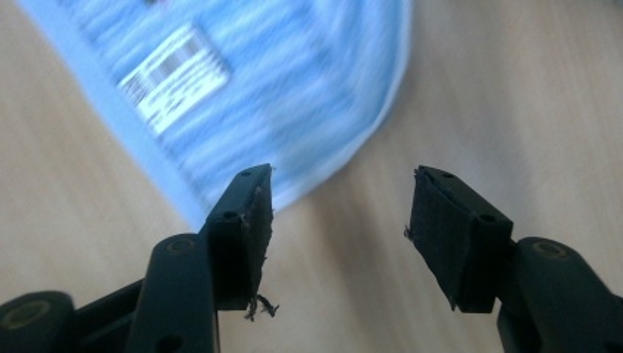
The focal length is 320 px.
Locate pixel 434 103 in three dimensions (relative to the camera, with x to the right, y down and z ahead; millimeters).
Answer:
(54, -31, 138)

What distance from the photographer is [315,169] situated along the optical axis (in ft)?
0.47

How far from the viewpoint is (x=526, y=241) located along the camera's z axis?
0.227 feet

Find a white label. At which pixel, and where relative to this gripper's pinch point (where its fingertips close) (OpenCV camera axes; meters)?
[172, 83], offset (-0.068, -0.046, 0.024)

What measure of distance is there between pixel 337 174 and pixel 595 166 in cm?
11.8

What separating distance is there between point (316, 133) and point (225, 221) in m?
0.08

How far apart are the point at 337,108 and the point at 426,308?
0.352ft

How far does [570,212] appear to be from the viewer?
149 millimetres

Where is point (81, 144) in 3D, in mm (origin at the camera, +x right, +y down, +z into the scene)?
(-101, -14, 140)

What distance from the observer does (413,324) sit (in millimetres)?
160

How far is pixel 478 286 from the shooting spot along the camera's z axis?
0.07m

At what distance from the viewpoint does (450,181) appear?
89 millimetres

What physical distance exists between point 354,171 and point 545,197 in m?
0.09

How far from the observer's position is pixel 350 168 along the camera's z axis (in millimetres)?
144

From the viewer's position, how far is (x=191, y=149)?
0.14m
